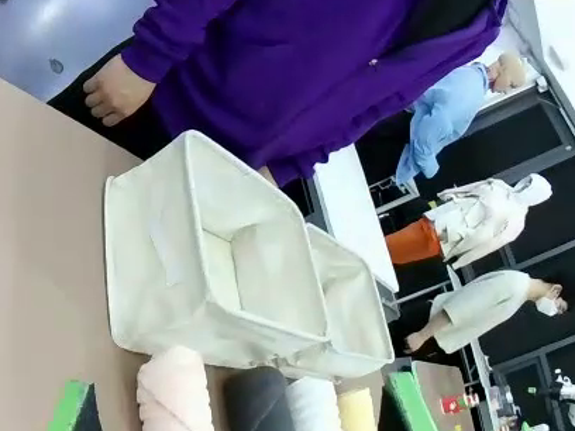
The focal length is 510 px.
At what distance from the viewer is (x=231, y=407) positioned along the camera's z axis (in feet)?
1.995

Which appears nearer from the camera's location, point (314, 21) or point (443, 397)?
point (314, 21)

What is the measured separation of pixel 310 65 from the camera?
25.45 inches

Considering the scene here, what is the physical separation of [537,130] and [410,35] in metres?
4.551

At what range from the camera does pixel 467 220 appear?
311.6cm

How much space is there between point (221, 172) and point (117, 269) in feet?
0.617

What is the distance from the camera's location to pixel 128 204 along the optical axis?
0.562 metres

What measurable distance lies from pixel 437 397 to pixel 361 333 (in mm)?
1438

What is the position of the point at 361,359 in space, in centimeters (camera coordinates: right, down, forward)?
(12.4, 23.4, 80.7)

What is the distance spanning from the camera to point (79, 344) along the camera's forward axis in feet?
1.506

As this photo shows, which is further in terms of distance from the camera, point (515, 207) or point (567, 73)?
point (567, 73)

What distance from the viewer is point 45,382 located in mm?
402

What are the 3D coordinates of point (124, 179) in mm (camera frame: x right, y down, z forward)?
(-192, -44, 585)

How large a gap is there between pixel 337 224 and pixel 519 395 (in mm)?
3470

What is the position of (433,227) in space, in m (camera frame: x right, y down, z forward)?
(0.943, 0.069, 3.212)

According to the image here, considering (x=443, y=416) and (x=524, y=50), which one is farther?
(x=524, y=50)

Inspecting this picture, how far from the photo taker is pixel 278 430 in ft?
1.925

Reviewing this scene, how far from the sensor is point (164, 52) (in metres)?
0.598

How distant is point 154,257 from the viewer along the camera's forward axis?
0.518 metres

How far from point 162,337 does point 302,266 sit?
284 mm

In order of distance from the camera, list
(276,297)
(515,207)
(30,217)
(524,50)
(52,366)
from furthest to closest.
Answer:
(524,50) > (515,207) > (276,297) > (30,217) > (52,366)

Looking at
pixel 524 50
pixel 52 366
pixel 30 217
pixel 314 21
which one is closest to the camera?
pixel 52 366

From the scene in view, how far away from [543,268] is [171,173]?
14.469 feet
